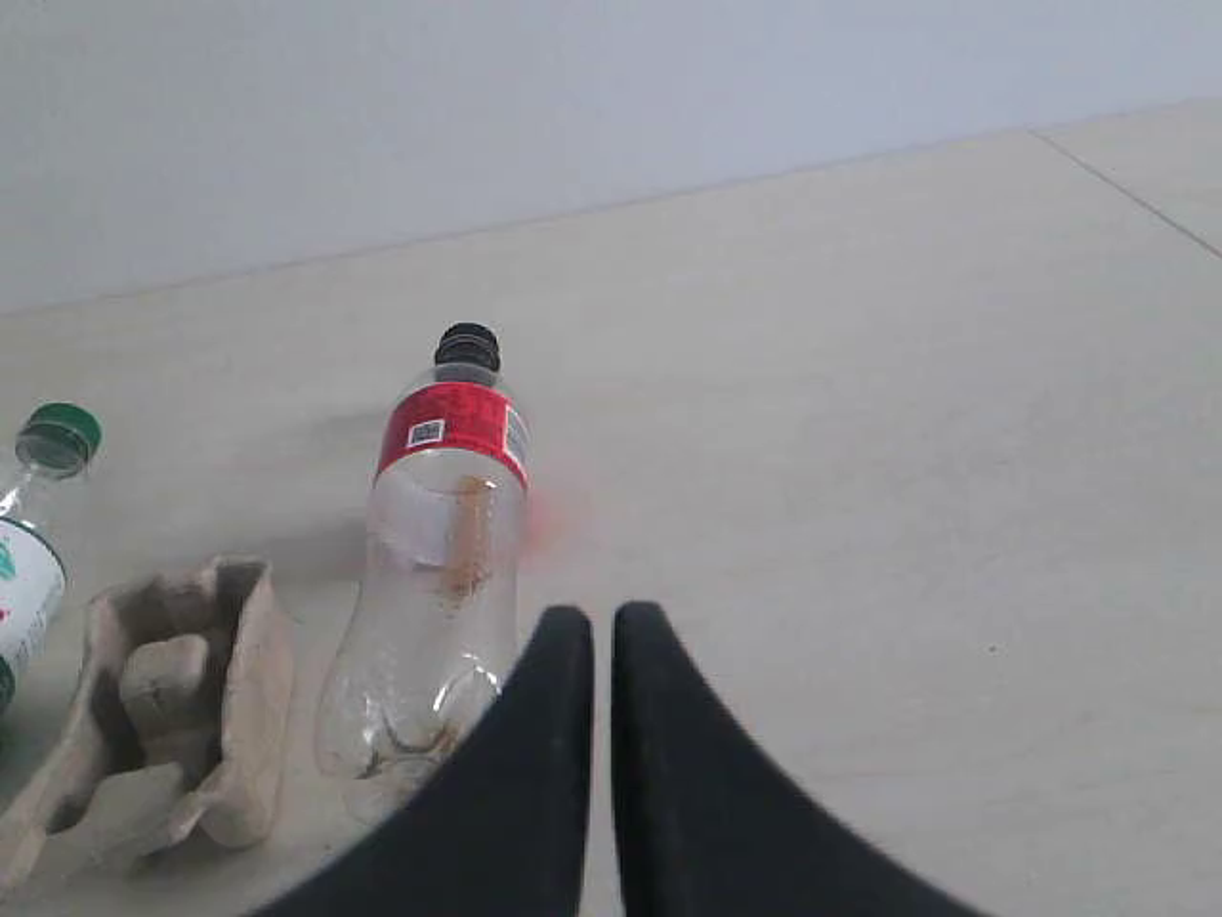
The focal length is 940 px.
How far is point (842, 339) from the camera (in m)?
0.484
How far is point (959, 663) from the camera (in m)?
0.317
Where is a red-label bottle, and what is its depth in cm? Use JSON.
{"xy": [436, 554], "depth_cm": 36.5}
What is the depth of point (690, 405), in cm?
45.6
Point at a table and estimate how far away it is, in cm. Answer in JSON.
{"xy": [1137, 191], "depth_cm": 56.9}
